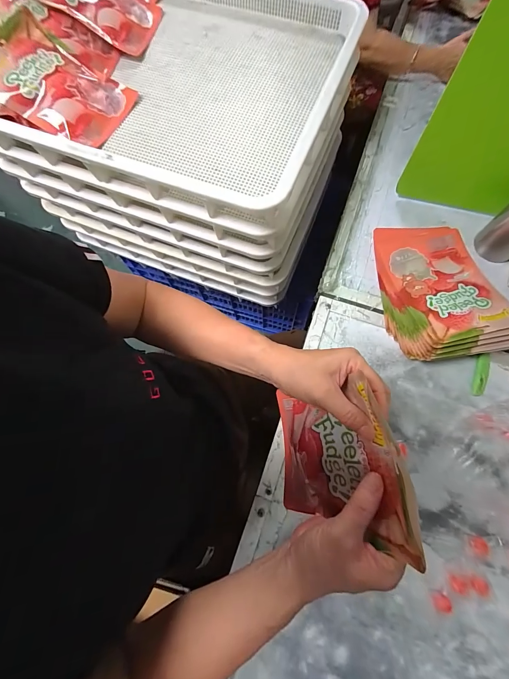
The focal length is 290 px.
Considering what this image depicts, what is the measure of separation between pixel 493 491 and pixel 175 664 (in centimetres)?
46.6

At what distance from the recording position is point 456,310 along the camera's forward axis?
0.472m

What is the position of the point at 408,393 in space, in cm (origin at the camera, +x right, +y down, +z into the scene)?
(26.5, 8.8, 50.0)

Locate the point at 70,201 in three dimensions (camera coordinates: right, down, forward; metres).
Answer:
(-0.396, -0.302, 0.628)

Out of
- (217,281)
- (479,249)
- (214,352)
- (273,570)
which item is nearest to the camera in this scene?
(273,570)

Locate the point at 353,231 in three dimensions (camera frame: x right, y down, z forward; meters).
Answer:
(0.209, -0.231, 0.593)

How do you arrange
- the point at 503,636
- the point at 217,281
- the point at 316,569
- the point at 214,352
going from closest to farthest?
the point at 316,569 → the point at 214,352 → the point at 503,636 → the point at 217,281

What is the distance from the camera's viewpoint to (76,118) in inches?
18.40

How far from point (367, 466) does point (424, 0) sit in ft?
3.953

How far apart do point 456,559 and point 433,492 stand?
0.084 metres

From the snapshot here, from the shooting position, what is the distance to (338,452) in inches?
11.95

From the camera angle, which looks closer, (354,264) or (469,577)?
(469,577)

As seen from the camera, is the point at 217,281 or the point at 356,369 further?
the point at 217,281

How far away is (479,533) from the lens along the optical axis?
0.434 meters

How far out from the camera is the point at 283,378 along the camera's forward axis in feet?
1.001

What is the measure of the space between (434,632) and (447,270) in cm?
53.9

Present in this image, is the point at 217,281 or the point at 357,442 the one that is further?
the point at 217,281

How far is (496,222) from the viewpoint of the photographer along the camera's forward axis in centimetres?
51.0

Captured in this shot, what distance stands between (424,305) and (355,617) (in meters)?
0.467

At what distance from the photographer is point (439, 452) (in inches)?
18.47

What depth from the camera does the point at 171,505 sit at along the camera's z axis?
53.4cm

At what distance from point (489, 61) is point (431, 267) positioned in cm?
33.6

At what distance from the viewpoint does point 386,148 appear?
2.100 ft
